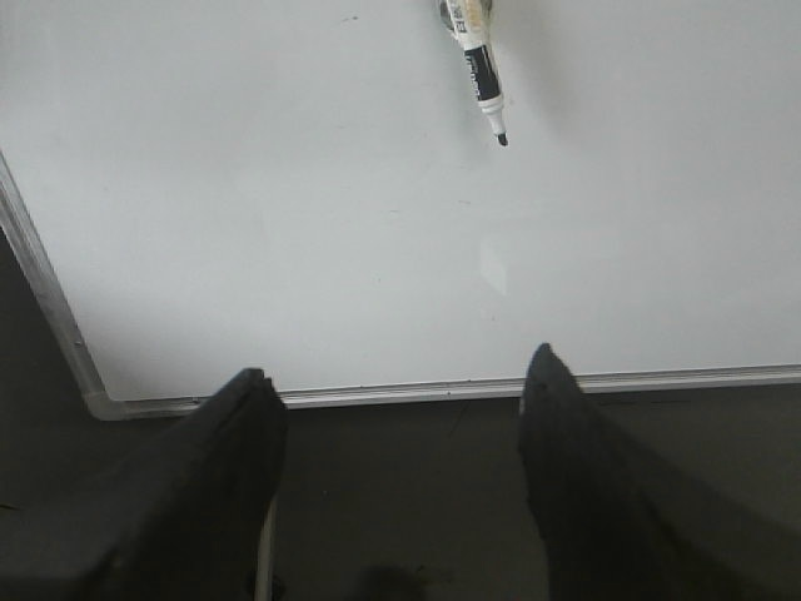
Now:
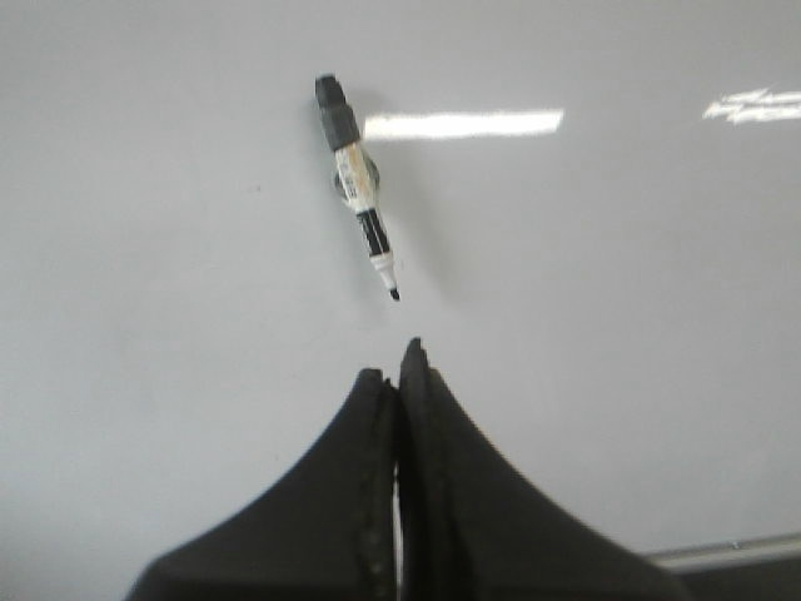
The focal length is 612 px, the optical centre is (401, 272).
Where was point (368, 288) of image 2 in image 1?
[474, 127]
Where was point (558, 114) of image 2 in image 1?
out of view
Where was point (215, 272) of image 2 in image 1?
[316, 111]
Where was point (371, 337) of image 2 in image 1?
[474, 177]
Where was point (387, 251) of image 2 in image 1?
[497, 94]
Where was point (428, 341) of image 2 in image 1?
[534, 180]
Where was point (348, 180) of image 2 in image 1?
[457, 13]
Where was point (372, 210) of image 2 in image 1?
[483, 48]
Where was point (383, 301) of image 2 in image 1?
[489, 141]
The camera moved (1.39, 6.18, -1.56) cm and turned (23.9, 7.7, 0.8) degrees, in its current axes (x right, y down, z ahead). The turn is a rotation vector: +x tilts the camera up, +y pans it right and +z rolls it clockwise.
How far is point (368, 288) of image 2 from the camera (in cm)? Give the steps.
In image 1: (474, 127)
Lens distortion: small
Corrected for the turn = (474, 127) rotated by (-23.9, -7.7, -0.8) degrees = (390, 386)
Shift in y = 386 - 288 = 98 px
Pixels from centre = 386 - 272 = 114 px
Depth = (focal length * move down - pixels from centre * move ahead) / shift = (612 * 6.18 - 114 * (-1.56)) / 98 = (3782.16 - (-177.84)) / 98 = 3960 / 98 = 40.4 cm
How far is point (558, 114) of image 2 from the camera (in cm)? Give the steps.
In image 1: out of view, so can't triangulate
Depth ~ 40.0 cm
